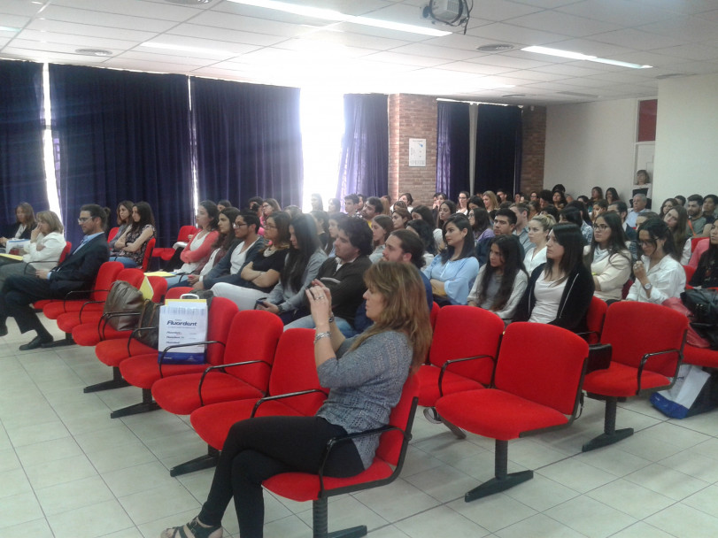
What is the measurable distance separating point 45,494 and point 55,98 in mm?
7005

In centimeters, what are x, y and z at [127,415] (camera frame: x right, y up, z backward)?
(-151, -96, -395)

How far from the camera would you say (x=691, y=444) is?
3488mm

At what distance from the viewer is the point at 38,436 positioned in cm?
363

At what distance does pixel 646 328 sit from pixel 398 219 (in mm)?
3568

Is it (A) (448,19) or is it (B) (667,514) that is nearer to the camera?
(B) (667,514)

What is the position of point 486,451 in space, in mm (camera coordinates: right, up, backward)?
(718, -1030, -3412)

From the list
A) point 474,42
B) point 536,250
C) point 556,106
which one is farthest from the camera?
point 556,106

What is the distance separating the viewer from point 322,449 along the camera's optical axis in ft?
7.23

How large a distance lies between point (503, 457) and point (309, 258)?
6.80 ft

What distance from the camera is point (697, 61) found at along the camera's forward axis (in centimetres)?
816

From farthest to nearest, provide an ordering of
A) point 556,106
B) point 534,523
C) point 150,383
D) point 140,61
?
point 556,106 > point 140,61 > point 150,383 > point 534,523

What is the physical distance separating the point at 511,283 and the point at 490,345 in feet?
3.05

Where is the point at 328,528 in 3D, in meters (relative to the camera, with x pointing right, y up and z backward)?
(-0.13, -1.12, -2.61)

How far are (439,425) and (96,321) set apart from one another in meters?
2.67

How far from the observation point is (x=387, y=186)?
11680 mm

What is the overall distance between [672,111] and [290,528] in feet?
31.6

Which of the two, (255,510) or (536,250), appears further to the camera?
(536,250)

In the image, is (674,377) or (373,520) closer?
(373,520)

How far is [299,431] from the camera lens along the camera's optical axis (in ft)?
7.31

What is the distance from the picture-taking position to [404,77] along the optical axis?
9.42 meters

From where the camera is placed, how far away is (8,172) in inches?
324

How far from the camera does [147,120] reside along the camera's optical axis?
30.0 feet
